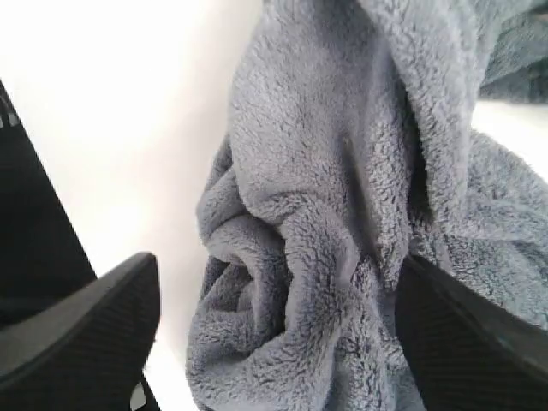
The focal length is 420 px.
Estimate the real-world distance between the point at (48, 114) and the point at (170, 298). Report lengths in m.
0.146
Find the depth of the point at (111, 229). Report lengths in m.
0.274
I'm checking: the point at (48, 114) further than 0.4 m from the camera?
no
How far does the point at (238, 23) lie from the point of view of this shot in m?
0.246
